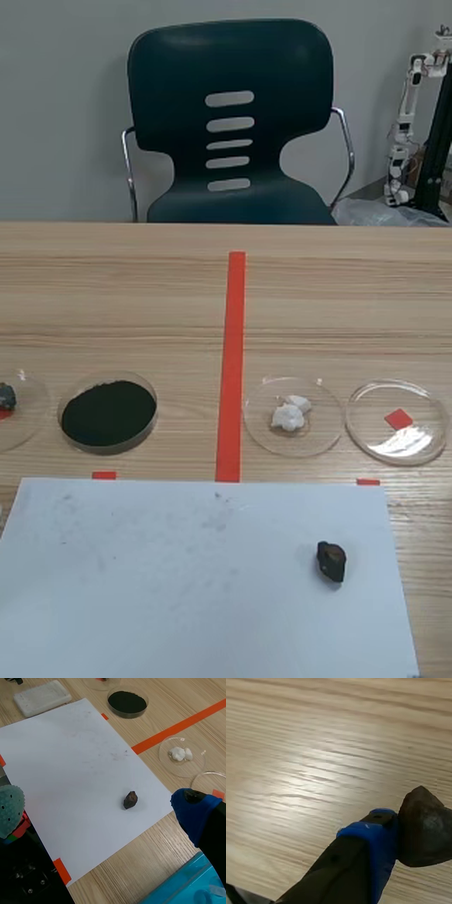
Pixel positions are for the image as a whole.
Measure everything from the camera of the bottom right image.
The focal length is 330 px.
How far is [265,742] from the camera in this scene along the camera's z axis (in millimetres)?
161

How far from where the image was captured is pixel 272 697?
14.9 centimetres

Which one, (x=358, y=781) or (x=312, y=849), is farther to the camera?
(x=312, y=849)

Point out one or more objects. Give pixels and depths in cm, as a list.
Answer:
- mineral (423, 828): 11.9 cm

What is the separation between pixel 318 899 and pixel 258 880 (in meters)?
0.14

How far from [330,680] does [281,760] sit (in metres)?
0.05

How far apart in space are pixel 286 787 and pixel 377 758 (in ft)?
0.17

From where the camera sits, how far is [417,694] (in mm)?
116

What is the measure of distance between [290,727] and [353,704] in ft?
0.11

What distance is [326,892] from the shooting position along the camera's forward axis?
0.09m

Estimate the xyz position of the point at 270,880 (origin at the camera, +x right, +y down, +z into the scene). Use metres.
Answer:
(-0.040, 0.054, 0.202)

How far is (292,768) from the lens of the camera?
0.16 metres

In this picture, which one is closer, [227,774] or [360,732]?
[360,732]

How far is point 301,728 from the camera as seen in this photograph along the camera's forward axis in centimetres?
14.7

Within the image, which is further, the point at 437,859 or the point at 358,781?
the point at 358,781

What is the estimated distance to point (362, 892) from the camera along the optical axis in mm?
110

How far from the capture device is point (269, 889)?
0.21 metres

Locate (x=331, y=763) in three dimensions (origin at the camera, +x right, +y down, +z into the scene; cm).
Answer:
(-0.3, -1.2, 14.6)
